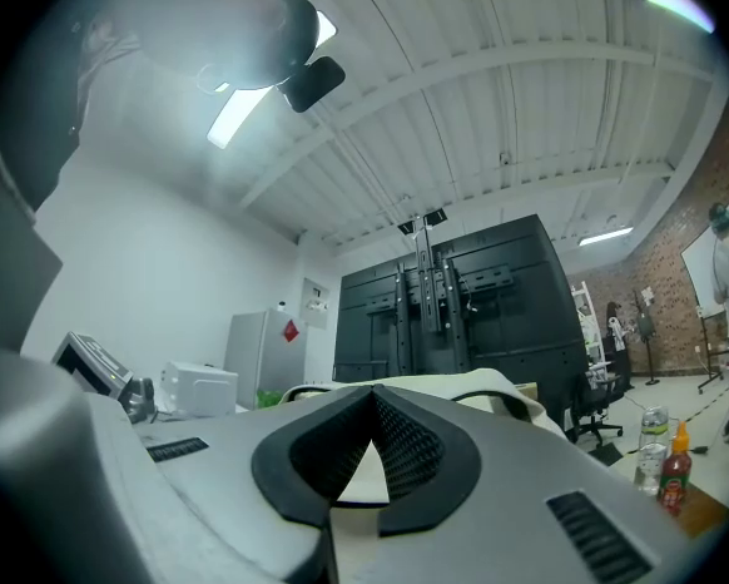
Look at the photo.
| depth at point (x=367, y=191) | 2.08 m |
| point (x=293, y=281) camera depth | 2.42 m |
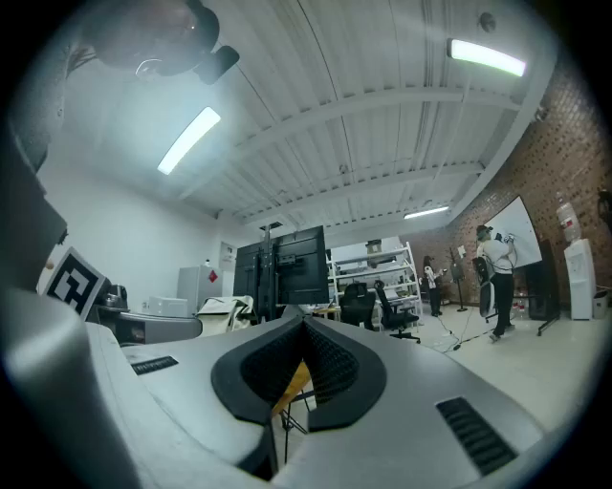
| depth at point (x=354, y=303) | 1.76 m |
| point (x=409, y=337) camera depth | 2.04 m |
